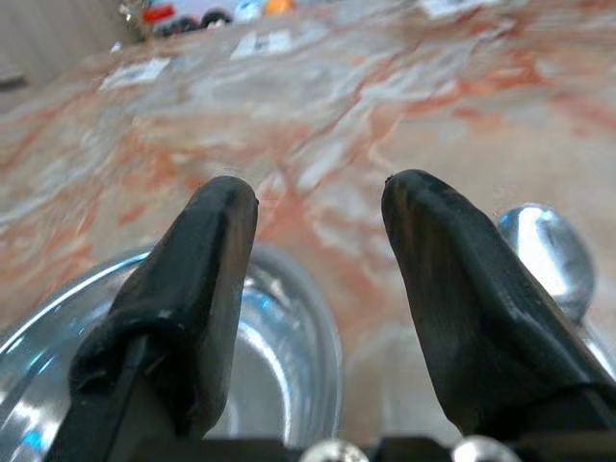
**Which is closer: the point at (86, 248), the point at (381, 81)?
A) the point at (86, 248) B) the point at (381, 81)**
A

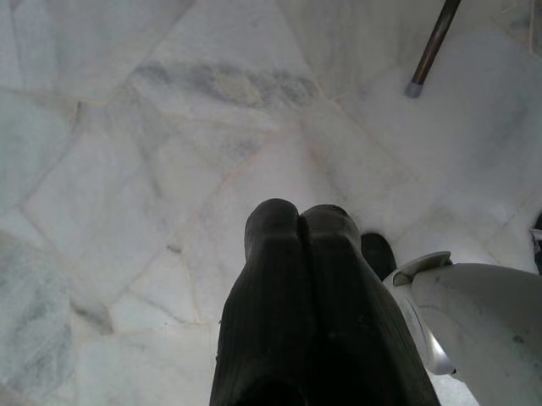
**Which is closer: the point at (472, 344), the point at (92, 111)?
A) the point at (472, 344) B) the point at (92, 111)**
A

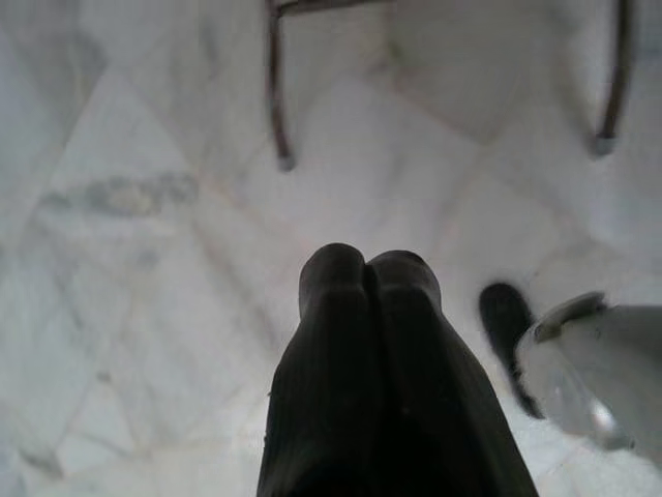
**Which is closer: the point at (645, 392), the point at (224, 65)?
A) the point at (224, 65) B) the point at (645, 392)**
B

